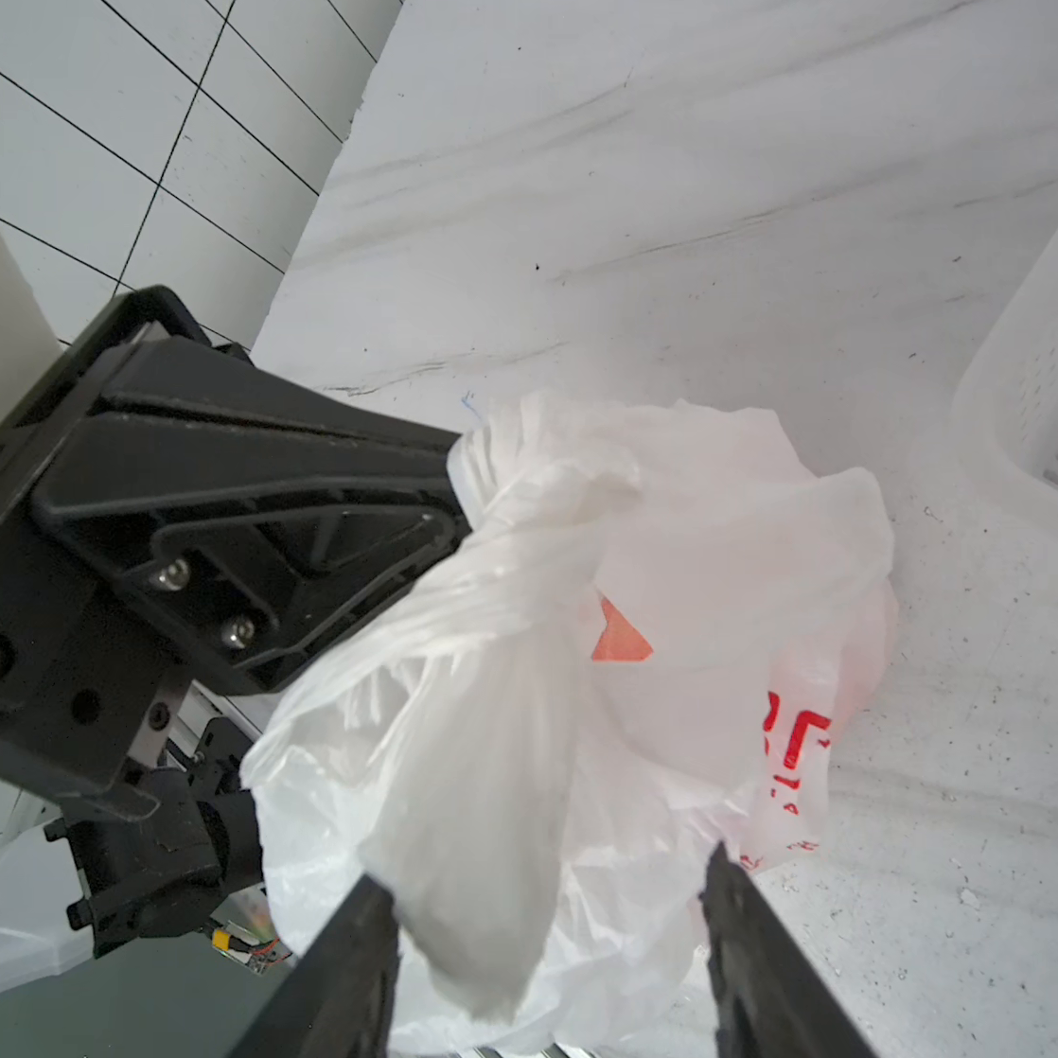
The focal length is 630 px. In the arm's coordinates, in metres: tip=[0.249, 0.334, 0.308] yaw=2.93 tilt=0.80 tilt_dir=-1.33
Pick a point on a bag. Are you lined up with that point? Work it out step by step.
Bag: pixel (543, 837)
Where the gripper would land, going straight down: (555, 898)
Gap right in the image ≈ 0.000 m
Gap up in the image ≈ 0.009 m
Image right, in the arm's axes = (cos(yaw), sin(yaw)) = (cos(2.93), sin(2.93)) = (-0.978, 0.210)
Image up, in the arm's axes = (-sin(yaw), cos(yaw)) = (-0.210, -0.978)
Move = gap right · image right + gap up · image up = 0.000 · (-0.978, 0.210) + 0.009 · (-0.210, -0.978) = (-0.002, -0.009) m
Goal = tip + move = (0.249, 0.334) + (-0.002, -0.009) = (0.247, 0.325) m
Distance to move = √((-0.002)² + (-0.009)²) = 0.009 m
Lined up (within 0.02 m)? 0.009 < 0.02, so yes
